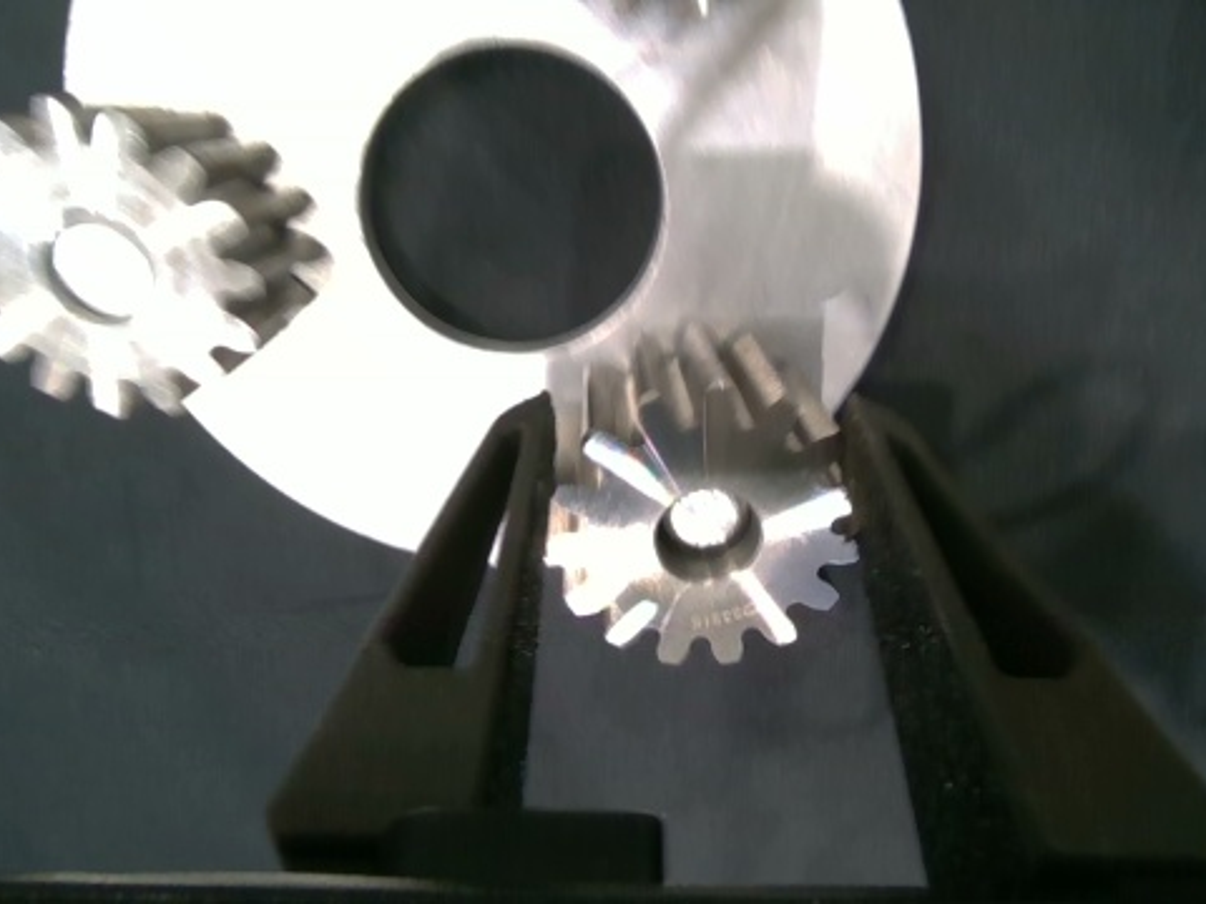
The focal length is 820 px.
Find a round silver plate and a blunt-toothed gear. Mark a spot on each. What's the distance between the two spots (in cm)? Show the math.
Round silver plate: at (765, 84), depth ≈ 13.4 cm
Blunt-toothed gear: at (129, 242), depth ≈ 10.9 cm
Offset across the image ≈ 9.5 cm
Depth offset = 13.4 - 10.9 = 2.5 cm
Total distance = sqrt(offset across the image^2 + depth offset^2) = sqrt(9.5^2 + 2.5^2) = 9.8 cm
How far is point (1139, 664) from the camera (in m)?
0.196
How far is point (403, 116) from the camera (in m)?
0.134
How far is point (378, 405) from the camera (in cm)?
14.8
